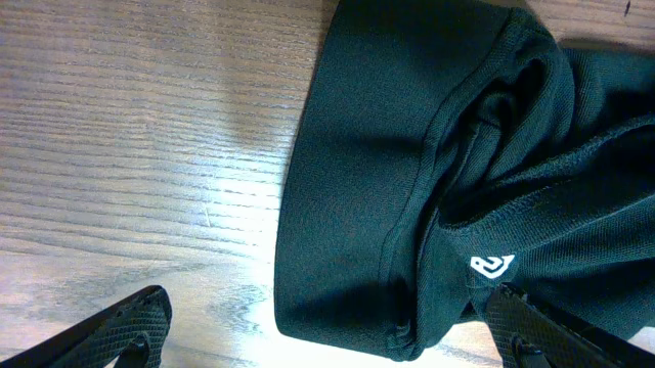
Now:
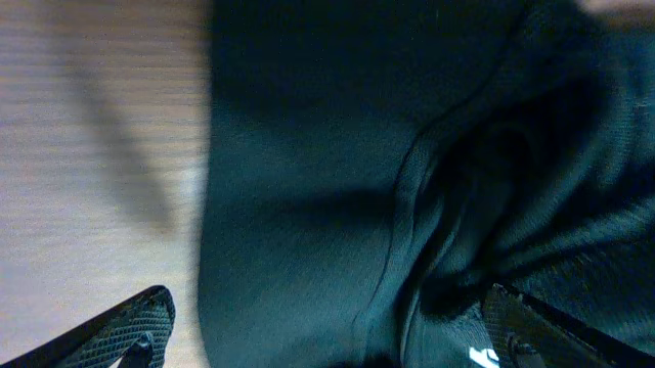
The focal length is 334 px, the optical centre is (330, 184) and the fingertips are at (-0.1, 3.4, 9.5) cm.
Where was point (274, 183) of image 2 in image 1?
[342, 126]
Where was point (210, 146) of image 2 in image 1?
[307, 97]
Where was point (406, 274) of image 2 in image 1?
[427, 195]
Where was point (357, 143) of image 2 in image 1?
[403, 104]
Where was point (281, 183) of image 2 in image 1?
[346, 127]
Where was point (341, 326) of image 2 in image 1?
[375, 242]
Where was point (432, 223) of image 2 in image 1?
[448, 161]
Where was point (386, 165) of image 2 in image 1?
[420, 121]
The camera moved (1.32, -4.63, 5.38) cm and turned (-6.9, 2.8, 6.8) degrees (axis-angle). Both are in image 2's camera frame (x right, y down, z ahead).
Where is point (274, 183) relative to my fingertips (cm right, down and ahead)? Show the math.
Match in image 1: (342, 126)
Lens distortion: small
With the camera's turn undone = (342, 126) rotated by (6.9, -2.8, -6.8) degrees = (316, 83)
Disparity in y = 83 - 183 = -100 px
Pixels from centre = 83 - 184 = -101 px
Depth = (focal length * move down - pixels from centre * move ahead) / disparity = (334 * (-4.63) - (-101) * 5.38) / (-100) = (-1546.42 - (-543.38)) / (-100) = -1003.04 / (-100) = 10.0 cm
Right of the camera = (x - centre x) * depth / focal length = (274 - 330) * 10.0 / 334 = -1.7 cm
Down from the camera = (y - centre y) * depth / focal length = (183 - 184) * 10.0 / 334 = 0.0 cm
Offset = (right, down, depth) - fingertips = (-1.7, 0.0, 10.0) - (-0.1, 3.4, 9.5) = (-1.6, -3.4, 0.5) cm
Between the fingers? no
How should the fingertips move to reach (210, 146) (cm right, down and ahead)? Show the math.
Match in image 1: (307, 97)
Lens distortion: small
With the camera's turn undone = (307, 97) rotated by (6.9, -2.8, -6.8) degrees = (276, 56)
Disparity in y = 56 - 146 = -90 px
Pixels from centre = 56 - 184 = -128 px
Depth = (focal length * move down - pixels from centre * move ahead) / disparity = (334 * (-4.63) - (-128) * 5.38) / (-90) = (-1546.42 - (-688.64)) / (-90) = -857.78 / (-90) = 9.5 cm
Right of the camera = (x - centre x) * depth / focal length = (210 - 330) * 9.5 / 334 = -3.4 cm
Down from the camera = (y - centre y) * depth / focal length = (146 - 184) * 9.5 / 334 = -1.1 cm
Offset = (right, down, depth) - fingertips = (-3.4, -1.1, 9.5) - (-0.1, 3.4, 9.5) = (-3.3, -4.5, 0.0) cm
Between the fingers? no
